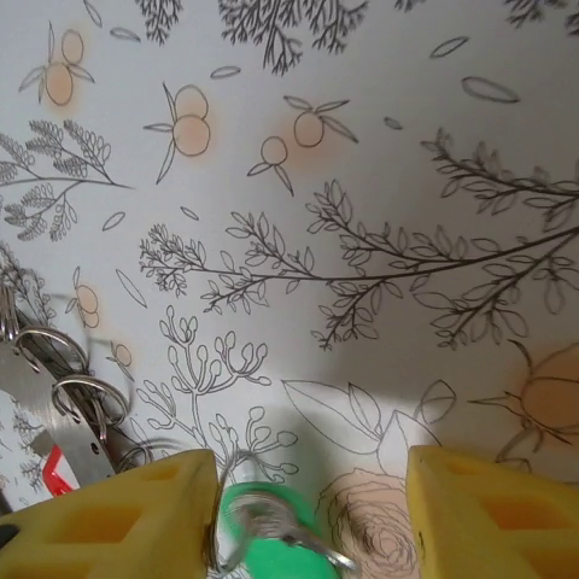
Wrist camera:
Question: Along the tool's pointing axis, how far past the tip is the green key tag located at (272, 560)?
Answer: 13 mm ahead.

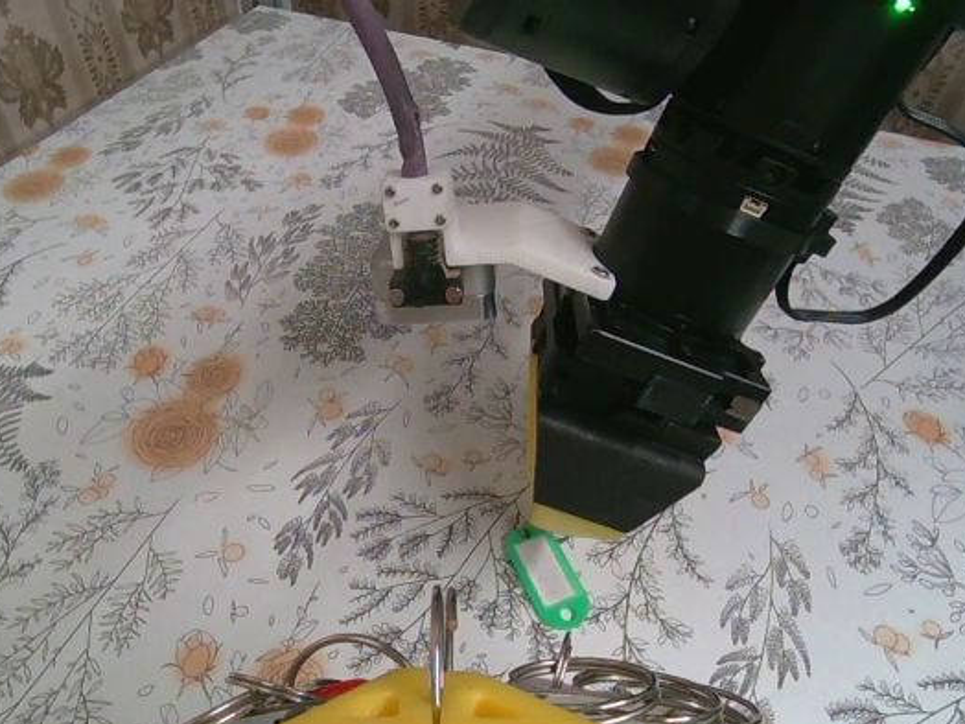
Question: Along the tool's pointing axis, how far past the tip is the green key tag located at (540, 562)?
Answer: 182 mm ahead.

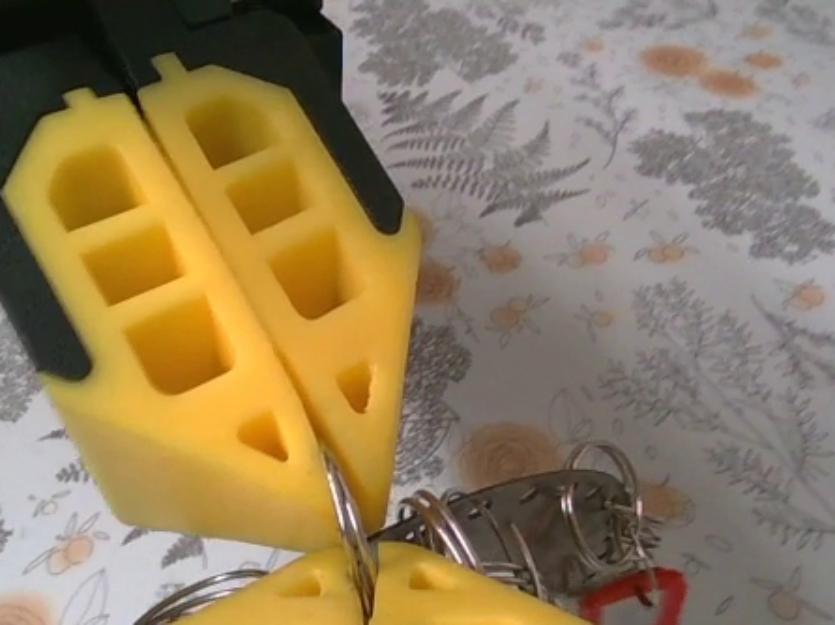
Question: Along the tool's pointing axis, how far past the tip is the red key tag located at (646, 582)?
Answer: 91 mm ahead.

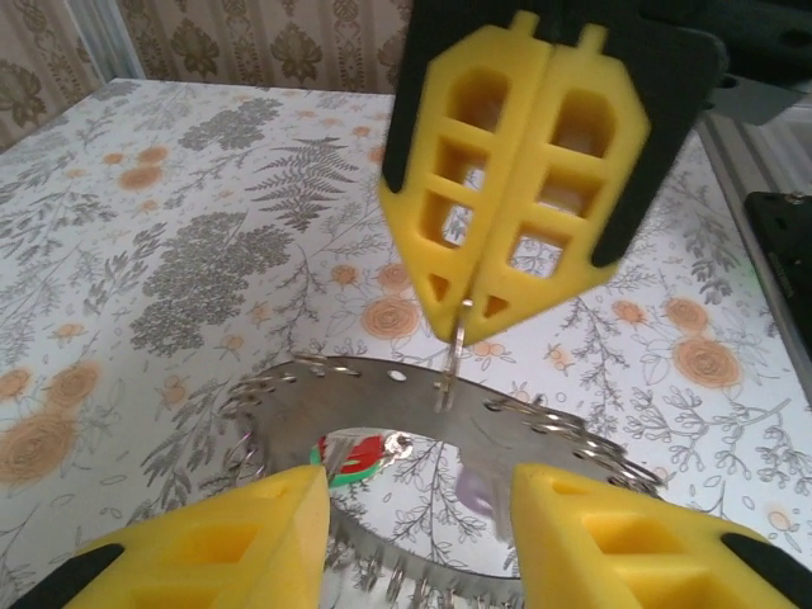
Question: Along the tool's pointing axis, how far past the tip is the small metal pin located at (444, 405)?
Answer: 26 mm ahead.

